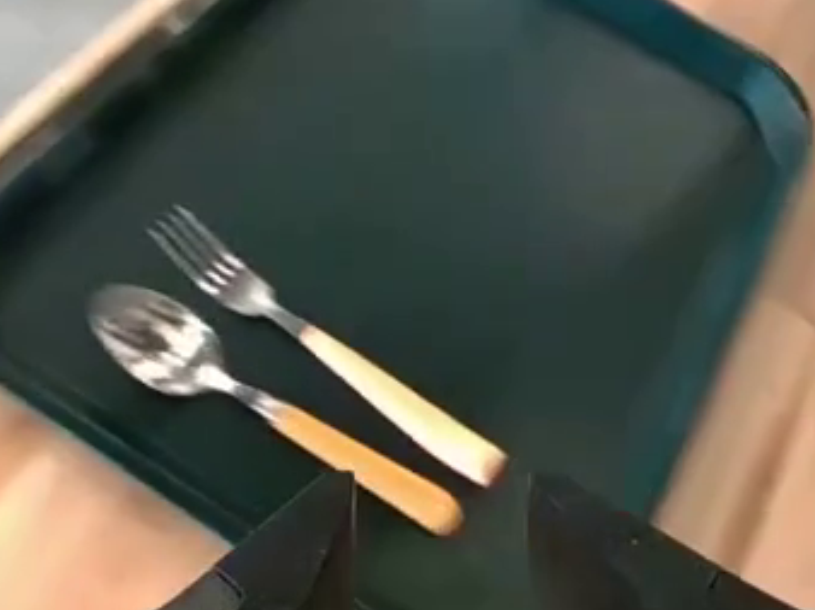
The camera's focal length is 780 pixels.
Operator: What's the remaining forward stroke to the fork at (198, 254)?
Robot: Around 30.3 cm
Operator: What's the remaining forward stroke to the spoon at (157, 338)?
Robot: Around 25.2 cm
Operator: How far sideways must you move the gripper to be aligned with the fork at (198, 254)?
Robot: Left by 10.4 cm
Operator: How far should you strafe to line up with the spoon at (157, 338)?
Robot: Left by 11.5 cm
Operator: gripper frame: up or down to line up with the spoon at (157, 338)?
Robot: Down
